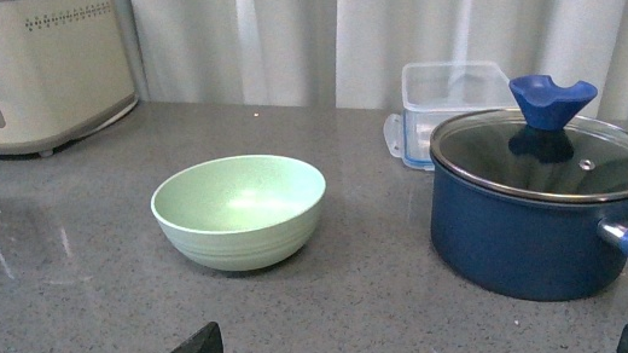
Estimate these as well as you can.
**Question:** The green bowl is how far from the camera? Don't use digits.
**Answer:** forty-four centimetres

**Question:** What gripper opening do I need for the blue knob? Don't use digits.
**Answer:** five centimetres

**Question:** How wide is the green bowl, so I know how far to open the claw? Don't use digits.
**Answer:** thirteen centimetres

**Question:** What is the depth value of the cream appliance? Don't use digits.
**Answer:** fifty-nine centimetres

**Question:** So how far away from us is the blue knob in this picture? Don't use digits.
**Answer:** thirty-four centimetres

